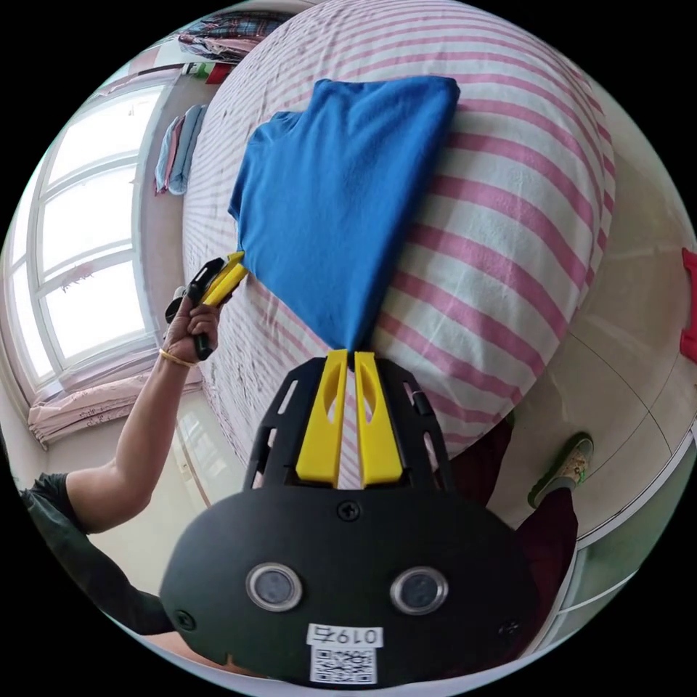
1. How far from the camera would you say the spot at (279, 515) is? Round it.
It's roughly 4 cm from the lens.
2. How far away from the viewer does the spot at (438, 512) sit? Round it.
The spot at (438, 512) sits about 4 cm away.
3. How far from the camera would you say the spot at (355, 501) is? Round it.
Estimated at 5 cm.
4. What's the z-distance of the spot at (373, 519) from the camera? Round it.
Close to 4 cm.
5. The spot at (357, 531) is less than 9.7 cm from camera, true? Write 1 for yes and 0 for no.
1
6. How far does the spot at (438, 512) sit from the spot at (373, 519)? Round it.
Roughly 2 cm.
